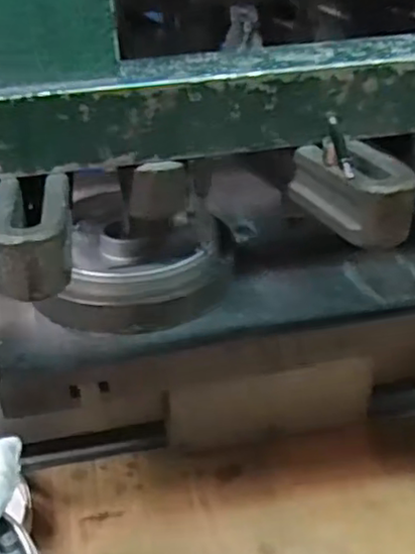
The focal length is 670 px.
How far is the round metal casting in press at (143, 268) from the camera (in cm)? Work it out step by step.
Edges: (33, 303), (216, 303)
Actual size ≈ 14.2 cm
Size in pixels = 216 − 33 = 183 px
Depth = focal length × actual size ÷ size in pixels = 670 × 14.2 ÷ 183 = 52.0 cm
